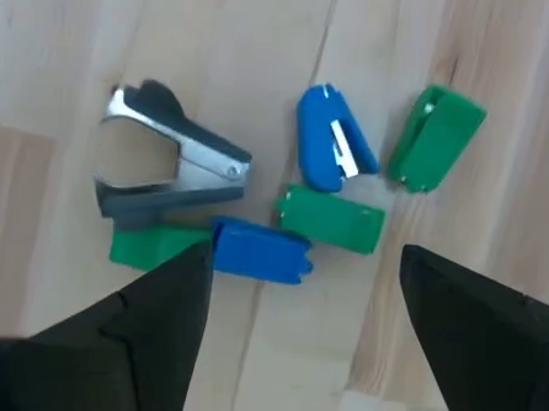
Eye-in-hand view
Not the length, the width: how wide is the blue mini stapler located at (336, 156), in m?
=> I'd say 0.024 m.
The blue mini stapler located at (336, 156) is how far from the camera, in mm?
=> That's 150 mm.
